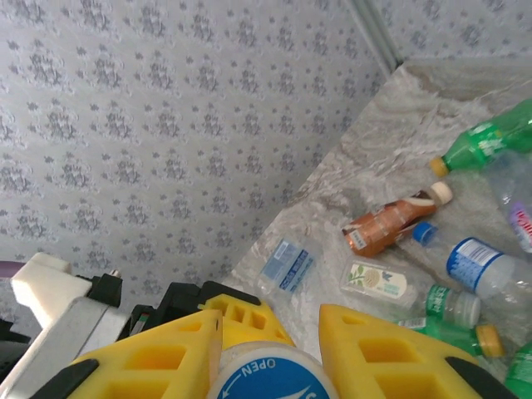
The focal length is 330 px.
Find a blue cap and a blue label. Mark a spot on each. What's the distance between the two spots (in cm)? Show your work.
Blue cap: pixel (424, 232), depth ≈ 43.3 cm
Blue label: pixel (471, 257), depth ≈ 36.1 cm
Difference in the image plane ≈ 2.8 cm
Depth difference = 43.3 - 36.1 = 7.2 cm
Total distance = √(difference in the image plane² + depth difference²) = √(2.8² + 7.2²) = 7.7 cm
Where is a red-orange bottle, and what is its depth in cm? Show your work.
Location: (374, 232)
Edges: (350, 244), (451, 194)
Apparent span = √((451 - 350)² + (244 - 194)²) = 113 px
Actual span ≈ 16.3 cm
Depth = focal length · actual span / apparent span = 330 · 16.3 / 113 = 47.6 cm
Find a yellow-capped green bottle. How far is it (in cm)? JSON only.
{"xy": [509, 130], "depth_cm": 42.4}
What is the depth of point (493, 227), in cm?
42.0
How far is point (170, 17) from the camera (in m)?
0.553
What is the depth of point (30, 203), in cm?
54.7
